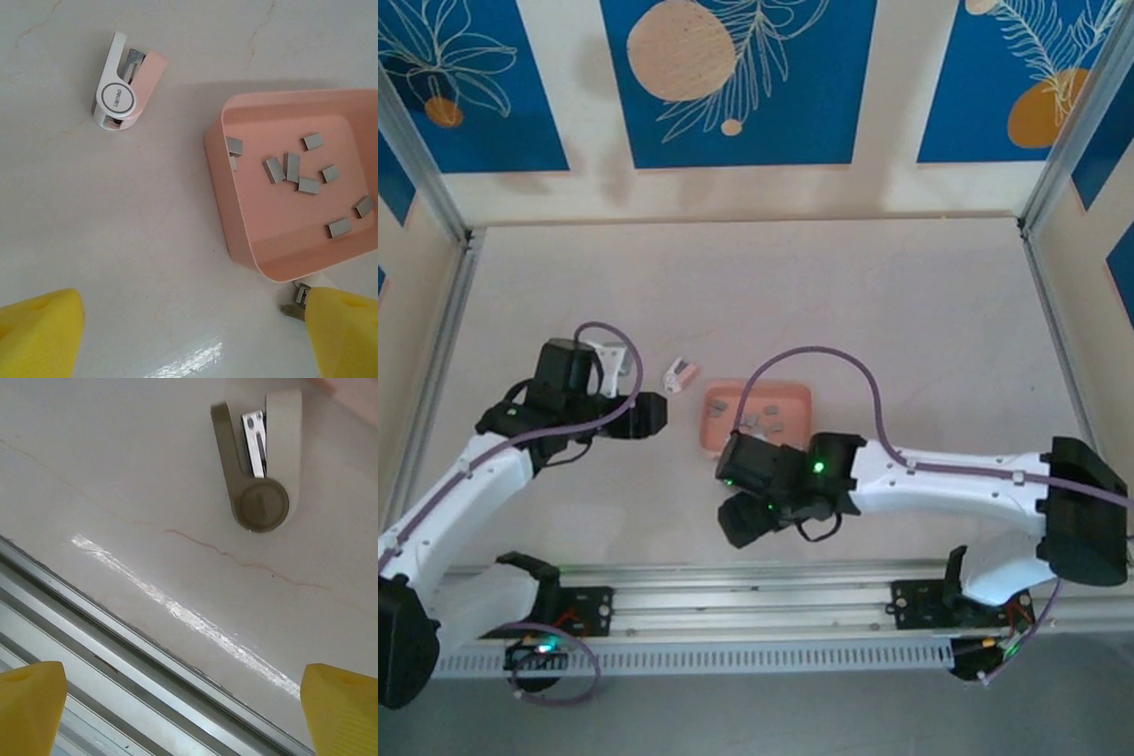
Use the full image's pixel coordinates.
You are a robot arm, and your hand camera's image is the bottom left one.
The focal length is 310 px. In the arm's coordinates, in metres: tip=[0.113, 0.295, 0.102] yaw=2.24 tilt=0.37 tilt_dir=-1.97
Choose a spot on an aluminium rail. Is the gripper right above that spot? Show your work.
Aluminium rail: pixel (47, 614)
Going straight down, the gripper lands at: (210, 602)
Gap right in the picture: about -0.108 m
Gap up in the picture: about -0.015 m
Picture right, in the arm's axes = (cos(yaw), sin(yaw)) = (cos(2.24), sin(2.24)) = (-0.620, 0.784)
Picture up, in the arm's axes = (-sin(yaw), cos(yaw)) = (-0.784, -0.620)
Move = gap right * picture right + gap up * picture up = -0.108 * (-0.620, 0.784) + (-0.015) * (-0.784, -0.620) = (0.079, -0.075) m
Goal = tip + move = (0.113, 0.295) + (0.079, -0.075) = (0.192, 0.220) m
Distance to move = sqrt(0.079^2 + (-0.075)^2) = 0.109 m
Lined up (within 0.02 m)? 0.109 >= 0.02, so no
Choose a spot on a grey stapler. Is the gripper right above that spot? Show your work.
Grey stapler: pixel (256, 480)
Going straight down, the gripper lands at: (210, 602)
Gap right in the picture: about 0.022 m
Gap up in the picture: about 0.067 m
Picture right, in the arm's axes = (cos(yaw), sin(yaw)) = (cos(2.24), sin(2.24)) = (-0.620, 0.784)
Picture up, in the arm's axes = (-sin(yaw), cos(yaw)) = (-0.784, -0.620)
Move = gap right * picture right + gap up * picture up = 0.022 * (-0.620, 0.784) + 0.067 * (-0.784, -0.620) = (-0.066, -0.024) m
Goal = tip + move = (0.113, 0.295) + (-0.066, -0.024) = (0.047, 0.271) m
Distance to move = sqrt((-0.066)^2 + (-0.024)^2) = 0.070 m
Lined up (within 0.02 m)? 0.070 >= 0.02, so no
